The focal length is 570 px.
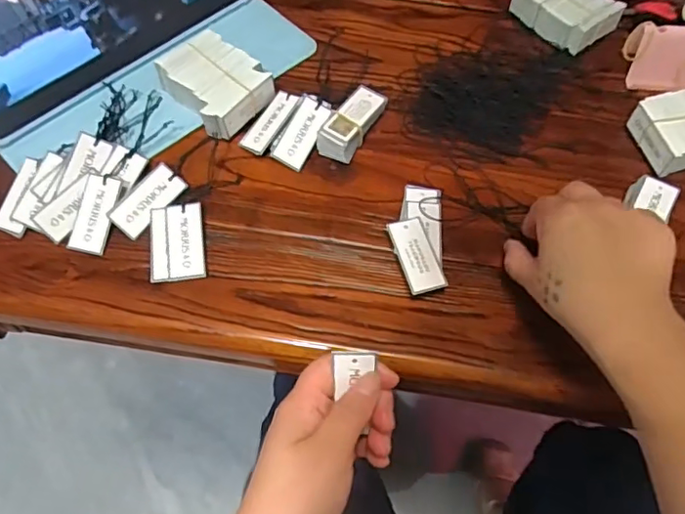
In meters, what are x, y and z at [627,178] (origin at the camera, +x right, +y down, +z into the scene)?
(0.224, -0.062, 0.448)

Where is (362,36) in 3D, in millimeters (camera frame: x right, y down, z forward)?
(18, -206, 533)

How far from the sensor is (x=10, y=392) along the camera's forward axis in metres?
1.05

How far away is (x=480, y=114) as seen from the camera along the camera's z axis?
0.47 m

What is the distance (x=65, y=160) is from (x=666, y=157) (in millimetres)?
459

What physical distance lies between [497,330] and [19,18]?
16.82 inches

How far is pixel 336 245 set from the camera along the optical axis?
0.42 metres

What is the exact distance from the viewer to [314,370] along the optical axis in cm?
31.8

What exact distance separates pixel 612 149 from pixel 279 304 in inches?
11.58

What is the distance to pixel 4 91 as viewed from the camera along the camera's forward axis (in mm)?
446

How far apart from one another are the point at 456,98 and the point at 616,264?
218 mm

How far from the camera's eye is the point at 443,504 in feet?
3.27

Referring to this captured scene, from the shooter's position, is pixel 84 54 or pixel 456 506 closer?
pixel 84 54

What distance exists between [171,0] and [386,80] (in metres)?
0.20

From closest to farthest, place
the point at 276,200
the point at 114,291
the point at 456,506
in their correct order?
the point at 114,291 < the point at 276,200 < the point at 456,506

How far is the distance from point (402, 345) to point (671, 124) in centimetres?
27.9

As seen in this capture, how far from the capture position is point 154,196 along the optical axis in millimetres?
427

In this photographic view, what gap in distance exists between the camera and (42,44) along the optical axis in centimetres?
45.0

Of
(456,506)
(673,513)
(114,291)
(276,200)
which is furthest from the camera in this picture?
(456,506)

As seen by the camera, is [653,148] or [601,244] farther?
[653,148]

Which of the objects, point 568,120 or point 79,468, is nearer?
point 568,120

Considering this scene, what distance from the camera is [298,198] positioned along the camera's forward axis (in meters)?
0.44

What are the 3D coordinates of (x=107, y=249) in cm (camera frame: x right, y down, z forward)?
(-16.9, -0.5, 41.1)
